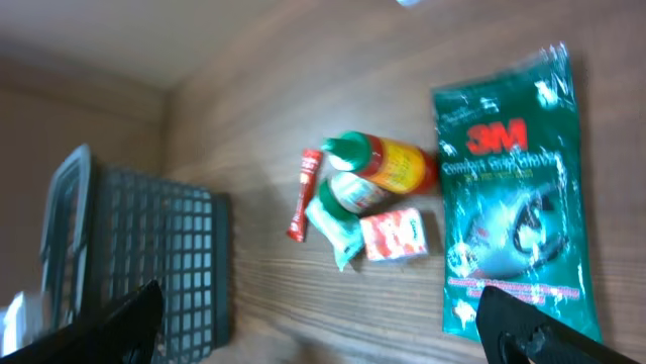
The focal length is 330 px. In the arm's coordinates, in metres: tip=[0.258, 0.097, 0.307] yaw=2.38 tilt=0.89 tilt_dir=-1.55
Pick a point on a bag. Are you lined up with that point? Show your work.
Bag: pixel (508, 115)
Where the gripper would land if lowered straight down: (521, 254)
Error right in the image ≈ -0.003 m
Error up in the image ≈ 0.145 m
Image right, in the arm's axes = (cos(yaw), sin(yaw)) = (cos(2.38), sin(2.38)) = (-0.724, 0.690)
Image up, in the arm's axes = (-sin(yaw), cos(yaw)) = (-0.690, -0.724)
Move = error right × image right + error up × image up = -0.003 × (-0.724, 0.690) + 0.145 × (-0.690, -0.724) = (-0.098, -0.107) m
New position = tip + move = (0.258, 0.097) + (-0.098, -0.107) = (0.160, -0.010) m
Distance to move = √((-0.098)² + (-0.107)²) = 0.145 m
Lined up (within 0.02 m)? 0.145 ≥ 0.02, so no
